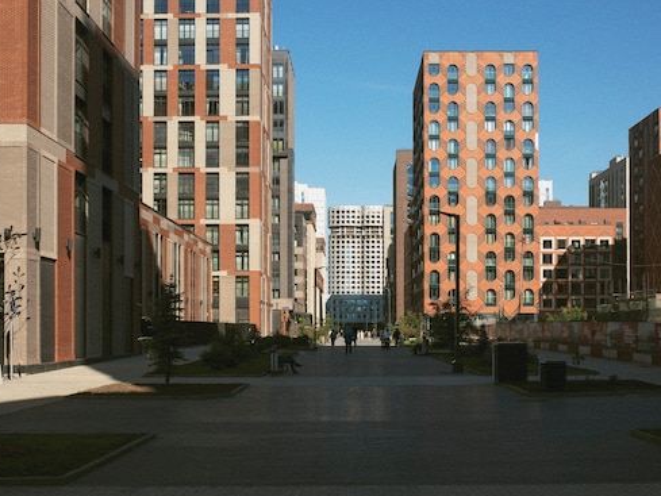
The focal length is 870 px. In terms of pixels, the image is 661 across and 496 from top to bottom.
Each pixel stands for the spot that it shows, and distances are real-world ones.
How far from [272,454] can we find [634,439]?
20.9 feet

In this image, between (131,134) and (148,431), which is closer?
(148,431)

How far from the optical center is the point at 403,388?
2728 centimetres

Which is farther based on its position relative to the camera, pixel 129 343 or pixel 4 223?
pixel 129 343

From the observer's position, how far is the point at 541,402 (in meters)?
22.5

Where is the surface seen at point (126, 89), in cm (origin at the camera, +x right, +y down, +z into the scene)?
(-1167, -904, 4967)

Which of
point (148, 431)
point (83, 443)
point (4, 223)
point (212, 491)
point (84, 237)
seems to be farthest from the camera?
point (84, 237)

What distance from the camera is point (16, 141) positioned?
34.1 m

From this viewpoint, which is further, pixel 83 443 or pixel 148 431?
pixel 148 431

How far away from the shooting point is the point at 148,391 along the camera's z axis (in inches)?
988

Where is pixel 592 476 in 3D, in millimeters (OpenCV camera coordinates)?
(3532, 3077, 11717)

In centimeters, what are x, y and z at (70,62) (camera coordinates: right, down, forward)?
(-1187, -847, 3974)

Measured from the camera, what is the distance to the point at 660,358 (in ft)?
120

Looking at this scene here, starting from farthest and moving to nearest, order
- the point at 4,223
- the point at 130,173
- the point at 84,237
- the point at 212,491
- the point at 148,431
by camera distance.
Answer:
the point at 130,173 → the point at 84,237 → the point at 4,223 → the point at 148,431 → the point at 212,491

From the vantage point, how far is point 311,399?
23549 millimetres

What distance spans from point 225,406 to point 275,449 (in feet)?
25.5

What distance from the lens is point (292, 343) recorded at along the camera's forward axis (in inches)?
2887

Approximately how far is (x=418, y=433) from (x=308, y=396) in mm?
8519

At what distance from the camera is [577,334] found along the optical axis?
5055cm

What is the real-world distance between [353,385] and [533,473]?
16.8m

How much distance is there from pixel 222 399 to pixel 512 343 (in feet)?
33.8

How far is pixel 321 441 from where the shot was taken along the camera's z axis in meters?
15.2

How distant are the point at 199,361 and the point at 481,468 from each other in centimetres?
3247
